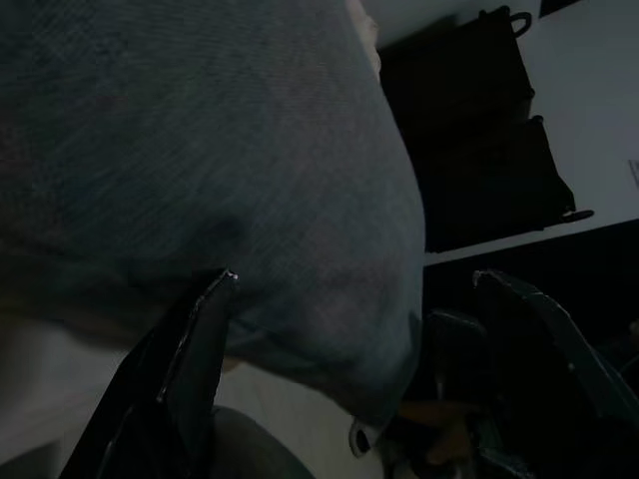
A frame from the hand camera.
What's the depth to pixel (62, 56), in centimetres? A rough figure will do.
7 cm

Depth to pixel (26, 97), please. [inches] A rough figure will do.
3 in

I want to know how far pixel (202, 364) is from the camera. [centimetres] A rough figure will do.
9 cm

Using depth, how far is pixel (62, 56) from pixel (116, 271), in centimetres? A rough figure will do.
5 cm

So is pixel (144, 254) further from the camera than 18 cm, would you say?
no

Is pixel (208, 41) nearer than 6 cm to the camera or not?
no

